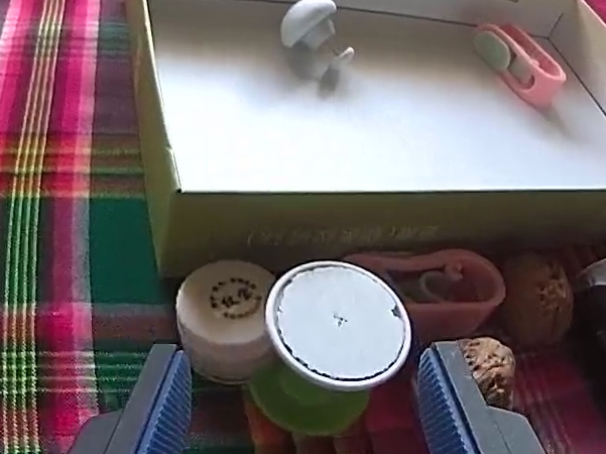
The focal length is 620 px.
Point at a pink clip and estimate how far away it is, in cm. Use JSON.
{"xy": [523, 63], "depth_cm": 27.7}
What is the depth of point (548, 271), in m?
0.180
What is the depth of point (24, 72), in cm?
20.6
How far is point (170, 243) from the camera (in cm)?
15.7
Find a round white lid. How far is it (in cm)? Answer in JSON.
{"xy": [339, 323], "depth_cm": 13.8}
